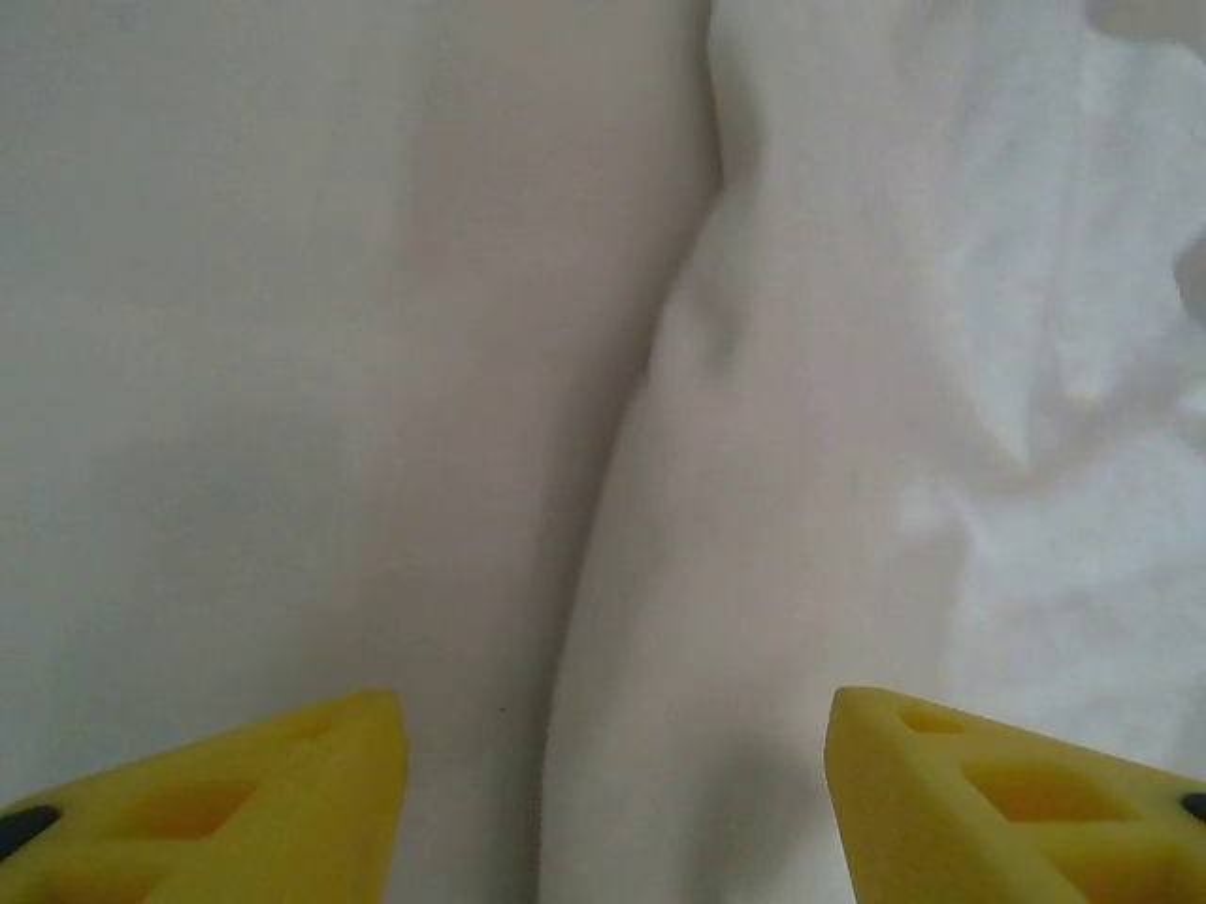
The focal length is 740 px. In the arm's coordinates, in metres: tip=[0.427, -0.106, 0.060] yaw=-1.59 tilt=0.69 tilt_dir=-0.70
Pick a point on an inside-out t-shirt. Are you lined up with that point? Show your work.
Inside-out t-shirt: pixel (905, 471)
Spot straight below the gripper: (514, 669)
Gap right in the image ≈ 0.091 m
Gap up in the image ≈ 0.035 m
Image right, in the arm's axes = (cos(yaw), sin(yaw)) = (cos(-1.59), sin(-1.59)) = (-0.019, -1.000)
Image up, in the arm's axes = (-sin(yaw), cos(yaw)) = (1.000, -0.019)
Move = gap right · image right + gap up · image up = 0.091 · (-0.019, -1.000) + 0.035 · (1.000, -0.019) = (0.033, -0.092) m
Goal = tip + move = (0.427, -0.106) + (0.033, -0.092) = (0.460, -0.198) m
Distance to move = √(0.033² + (-0.092)²) = 0.098 m
Lined up (within 0.02 m)? 0.098 ≥ 0.02, so no
